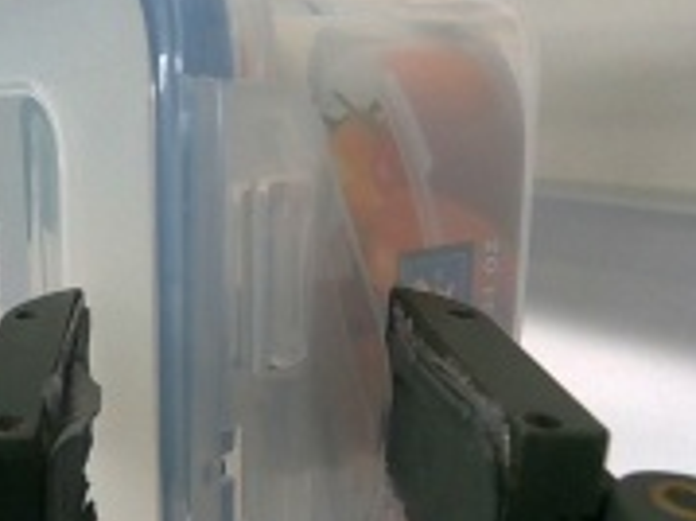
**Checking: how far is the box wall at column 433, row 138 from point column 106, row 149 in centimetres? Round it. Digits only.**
4

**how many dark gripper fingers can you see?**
there are two dark gripper fingers.

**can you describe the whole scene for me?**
a clear plastic container with a blue seal along its pale lid stands on its side between two dark gripper fingers. something orange and red with a small blue patch shows through the cloudy plastic. the background on the right is a blurry mix of pale and grey surfaces.

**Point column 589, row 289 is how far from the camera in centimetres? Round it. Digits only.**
31

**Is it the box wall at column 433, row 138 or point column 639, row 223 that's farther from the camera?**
point column 639, row 223

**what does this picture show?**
a close-up of a robot gripper around a see-through plastic container with something orange and red inside.

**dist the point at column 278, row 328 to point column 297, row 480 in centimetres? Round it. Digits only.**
2

